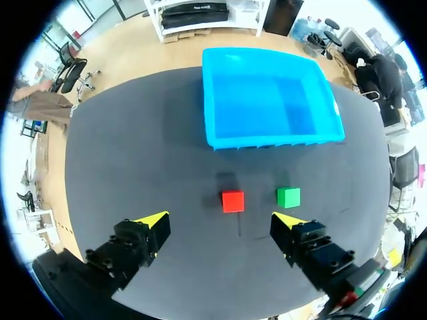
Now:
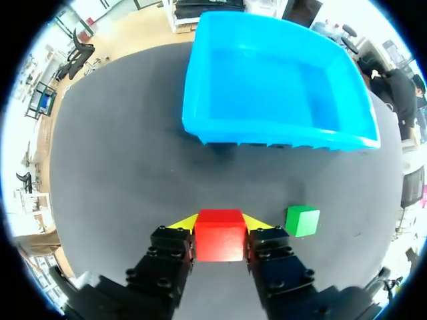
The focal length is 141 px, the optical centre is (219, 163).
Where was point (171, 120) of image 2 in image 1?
[188, 134]
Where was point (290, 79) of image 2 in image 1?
[272, 94]
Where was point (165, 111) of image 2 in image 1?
[182, 127]
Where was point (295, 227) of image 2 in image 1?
[283, 201]
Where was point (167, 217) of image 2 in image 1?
[192, 205]
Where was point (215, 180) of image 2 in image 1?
[224, 174]
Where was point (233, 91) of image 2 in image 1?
[230, 110]
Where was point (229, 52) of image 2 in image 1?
[225, 77]
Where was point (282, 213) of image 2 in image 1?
[273, 193]
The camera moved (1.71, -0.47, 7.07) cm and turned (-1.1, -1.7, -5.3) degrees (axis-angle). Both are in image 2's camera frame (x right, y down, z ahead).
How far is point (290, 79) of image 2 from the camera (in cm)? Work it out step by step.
In image 1: (272, 94)
Lens distortion: too large to triangulate
Depth ≈ 15.6 cm
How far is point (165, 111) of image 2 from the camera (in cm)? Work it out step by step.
In image 1: (182, 127)
Lens distortion: too large to triangulate
Depth ≈ 15.9 cm
